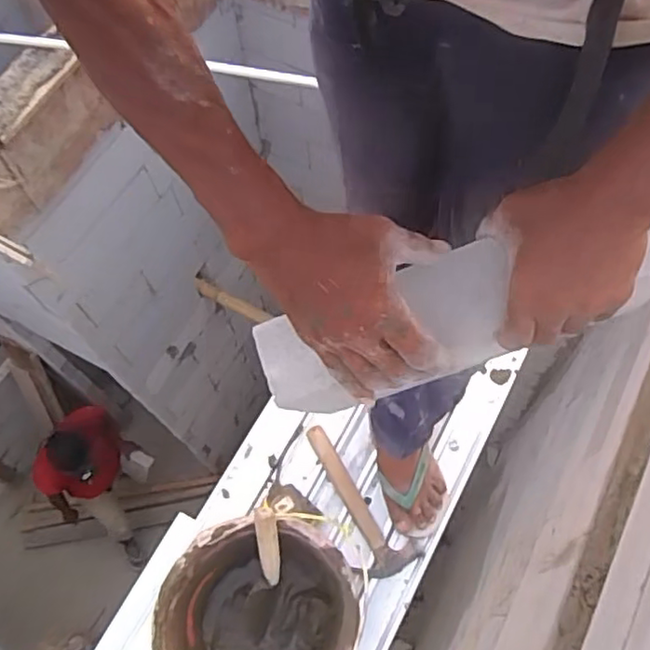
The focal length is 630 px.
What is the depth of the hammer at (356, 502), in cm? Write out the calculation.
Edge pixels: (306, 432), (413, 561)
True size across the view ≈ 29.8 cm
Size in the image = √((413 - 306)² + (561 - 432)²) = 168 px
Depth = focal length · true size / size in the image = 630 · 29.8 / 168 = 111.8 cm
